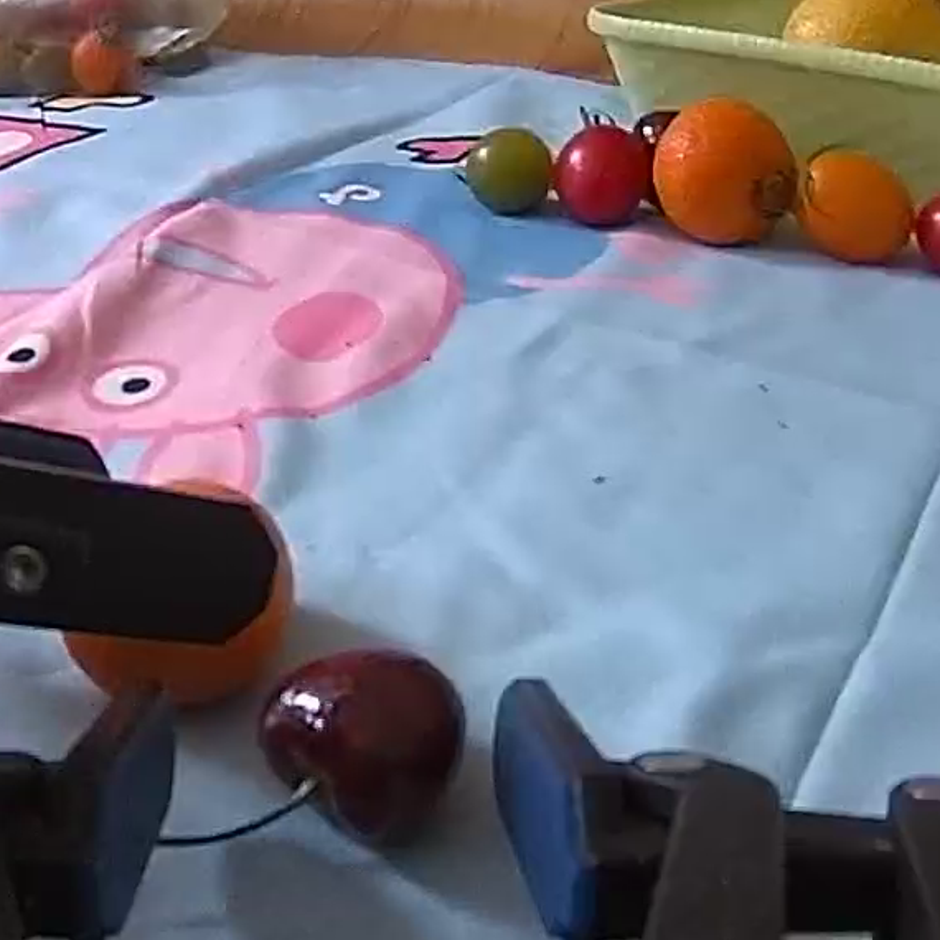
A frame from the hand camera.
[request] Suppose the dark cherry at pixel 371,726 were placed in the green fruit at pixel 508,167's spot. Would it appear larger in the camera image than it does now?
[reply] No.
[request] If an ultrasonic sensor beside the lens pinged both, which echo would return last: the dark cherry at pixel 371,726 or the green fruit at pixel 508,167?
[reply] The green fruit.
